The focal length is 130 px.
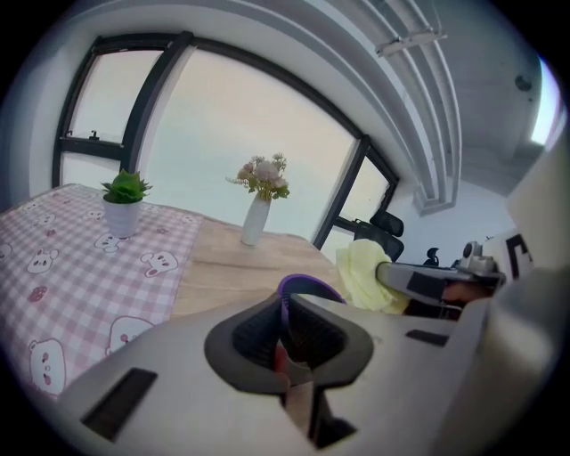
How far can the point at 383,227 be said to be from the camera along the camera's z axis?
1129 mm

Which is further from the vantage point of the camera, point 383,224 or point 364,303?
point 383,224

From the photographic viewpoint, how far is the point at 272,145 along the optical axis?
2.950 feet

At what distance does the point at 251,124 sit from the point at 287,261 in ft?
3.052

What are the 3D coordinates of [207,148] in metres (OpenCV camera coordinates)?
(-0.522, -0.538, 0.754)

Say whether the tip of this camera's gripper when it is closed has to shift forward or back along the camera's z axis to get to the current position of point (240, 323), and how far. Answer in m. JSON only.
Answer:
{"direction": "back", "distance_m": 0.053}

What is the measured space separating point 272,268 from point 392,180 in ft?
6.439

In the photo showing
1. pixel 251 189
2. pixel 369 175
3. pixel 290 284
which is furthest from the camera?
pixel 369 175

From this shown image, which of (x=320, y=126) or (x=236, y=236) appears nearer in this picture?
(x=236, y=236)

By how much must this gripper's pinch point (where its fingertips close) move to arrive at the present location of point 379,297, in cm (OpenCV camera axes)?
(10.0, 2.5, 1.4)

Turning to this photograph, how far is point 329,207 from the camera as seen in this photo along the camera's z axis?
129.4 centimetres

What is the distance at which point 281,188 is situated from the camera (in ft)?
1.358

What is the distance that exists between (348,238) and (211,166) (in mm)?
1632

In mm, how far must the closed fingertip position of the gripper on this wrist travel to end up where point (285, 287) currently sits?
143

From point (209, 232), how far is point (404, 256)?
258.8 cm

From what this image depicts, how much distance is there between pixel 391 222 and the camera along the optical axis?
1.090 m

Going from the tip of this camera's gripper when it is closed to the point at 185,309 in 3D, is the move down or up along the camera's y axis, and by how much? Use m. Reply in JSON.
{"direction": "down", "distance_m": 0.088}

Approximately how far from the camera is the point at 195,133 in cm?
68.2

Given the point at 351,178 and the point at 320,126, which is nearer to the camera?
the point at 320,126

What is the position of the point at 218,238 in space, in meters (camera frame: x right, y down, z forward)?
(-0.231, 0.036, 0.442)

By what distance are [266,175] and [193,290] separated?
0.331 m

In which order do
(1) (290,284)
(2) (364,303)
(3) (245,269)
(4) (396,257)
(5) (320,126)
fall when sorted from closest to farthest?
(2) (364,303)
(1) (290,284)
(3) (245,269)
(5) (320,126)
(4) (396,257)

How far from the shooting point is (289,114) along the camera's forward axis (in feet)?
2.741

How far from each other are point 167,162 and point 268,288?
1024 mm

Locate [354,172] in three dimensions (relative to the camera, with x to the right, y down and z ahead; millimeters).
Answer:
(672, -542, 1166)

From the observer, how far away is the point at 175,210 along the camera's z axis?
47.4 cm

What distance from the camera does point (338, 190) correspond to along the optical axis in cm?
123.9
